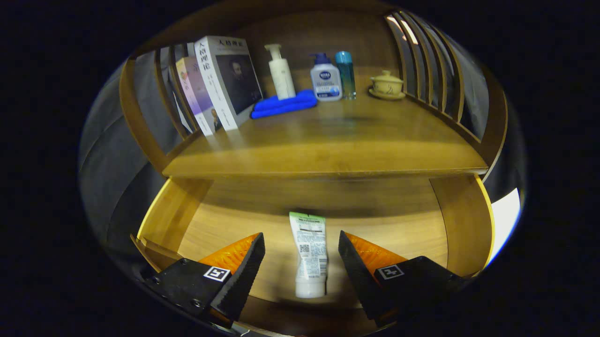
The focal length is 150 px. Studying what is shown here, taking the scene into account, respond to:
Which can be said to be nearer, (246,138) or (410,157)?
(410,157)

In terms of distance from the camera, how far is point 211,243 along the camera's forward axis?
0.672 ft

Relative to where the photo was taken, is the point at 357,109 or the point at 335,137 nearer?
the point at 335,137

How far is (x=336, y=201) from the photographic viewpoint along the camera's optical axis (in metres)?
0.230

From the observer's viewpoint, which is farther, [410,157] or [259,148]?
[259,148]

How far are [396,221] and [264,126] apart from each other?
0.269 meters

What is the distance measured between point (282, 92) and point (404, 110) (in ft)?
0.849

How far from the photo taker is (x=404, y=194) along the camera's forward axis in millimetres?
207

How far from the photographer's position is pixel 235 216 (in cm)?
24.4

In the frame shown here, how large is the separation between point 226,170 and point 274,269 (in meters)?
0.160

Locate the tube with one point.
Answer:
(310,252)

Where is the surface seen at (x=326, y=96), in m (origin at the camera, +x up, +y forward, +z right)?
(0.189, 0.283, 0.049)

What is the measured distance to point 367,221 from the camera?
0.630ft

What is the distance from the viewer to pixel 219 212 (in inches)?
10.01

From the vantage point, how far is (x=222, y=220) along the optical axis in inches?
9.47

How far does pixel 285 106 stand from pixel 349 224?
265 mm

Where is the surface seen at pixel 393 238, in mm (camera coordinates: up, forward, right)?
(-97, 161, 119)

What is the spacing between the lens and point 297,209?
232mm

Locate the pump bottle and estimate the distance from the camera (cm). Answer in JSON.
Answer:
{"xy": [325, 84], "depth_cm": 26.1}

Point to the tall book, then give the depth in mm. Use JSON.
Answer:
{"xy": [225, 79], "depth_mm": 205}
